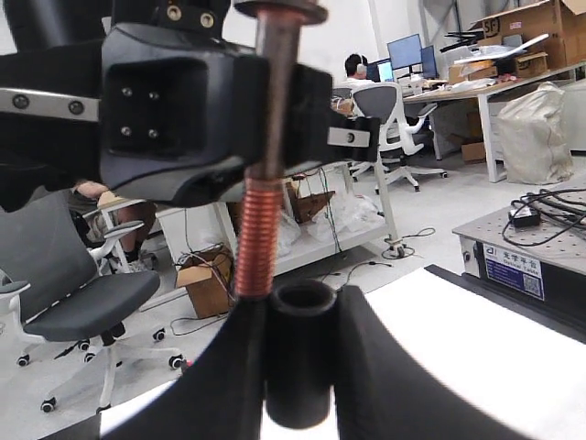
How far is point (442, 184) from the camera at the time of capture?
3.649 metres

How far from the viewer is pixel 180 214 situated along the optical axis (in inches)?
109.80

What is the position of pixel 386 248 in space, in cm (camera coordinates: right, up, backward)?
(54.5, -29.2, -272.1)

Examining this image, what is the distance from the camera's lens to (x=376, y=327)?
10.1 cm

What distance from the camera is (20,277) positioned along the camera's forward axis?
1.957m

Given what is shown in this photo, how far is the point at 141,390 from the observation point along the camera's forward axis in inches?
77.18

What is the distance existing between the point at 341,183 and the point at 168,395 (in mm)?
3078

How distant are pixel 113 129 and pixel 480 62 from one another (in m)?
4.061

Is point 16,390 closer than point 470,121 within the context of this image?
Yes

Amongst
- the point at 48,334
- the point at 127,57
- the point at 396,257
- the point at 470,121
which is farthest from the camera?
the point at 470,121

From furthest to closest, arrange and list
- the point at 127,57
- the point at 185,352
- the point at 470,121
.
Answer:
the point at 470,121 → the point at 185,352 → the point at 127,57

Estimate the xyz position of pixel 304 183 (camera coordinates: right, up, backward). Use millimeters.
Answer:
(52, 117, -3116)

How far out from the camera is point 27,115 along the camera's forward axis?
14.6 centimetres

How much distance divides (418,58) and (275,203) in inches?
188.40

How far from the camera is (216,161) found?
104 mm

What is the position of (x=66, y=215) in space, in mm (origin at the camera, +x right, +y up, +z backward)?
(-1151, -76, -2254)

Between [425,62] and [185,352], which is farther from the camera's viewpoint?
[425,62]

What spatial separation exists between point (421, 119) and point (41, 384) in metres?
3.260

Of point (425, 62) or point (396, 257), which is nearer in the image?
point (396, 257)

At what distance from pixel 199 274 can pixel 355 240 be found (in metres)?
0.896

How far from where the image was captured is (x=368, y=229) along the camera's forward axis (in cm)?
260.1

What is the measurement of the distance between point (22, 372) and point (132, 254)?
98.5 cm

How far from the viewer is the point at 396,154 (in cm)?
384.1
